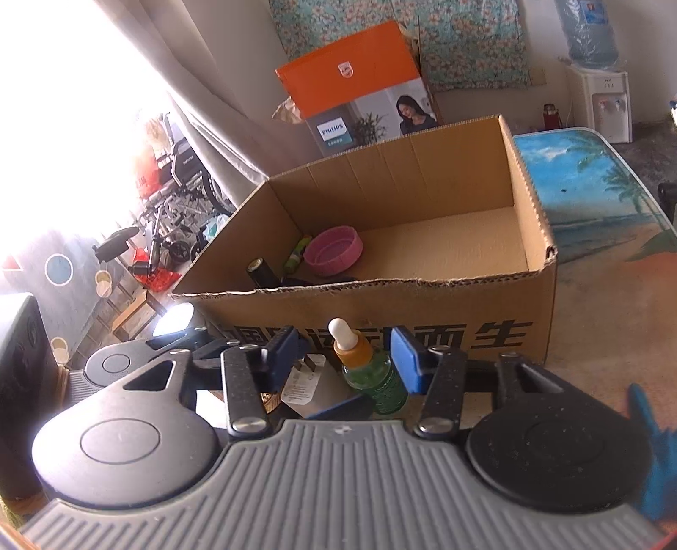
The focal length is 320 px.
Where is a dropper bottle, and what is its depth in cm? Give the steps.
Location: (370, 373)
Opposite edges: (347, 382), (381, 350)
Span in pixels = √((381 − 347)² + (382 − 350)²) = 47 px
Real span ≈ 3.1 cm
Distance = focal length × real span / span in pixels = 320 × 3.1 / 47 = 21.1 cm
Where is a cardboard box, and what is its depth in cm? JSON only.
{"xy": [457, 262], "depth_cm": 31.9}
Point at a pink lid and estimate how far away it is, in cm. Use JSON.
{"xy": [328, 245], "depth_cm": 42.8}
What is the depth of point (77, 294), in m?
1.666
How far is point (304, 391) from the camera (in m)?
0.216
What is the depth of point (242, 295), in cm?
22.3
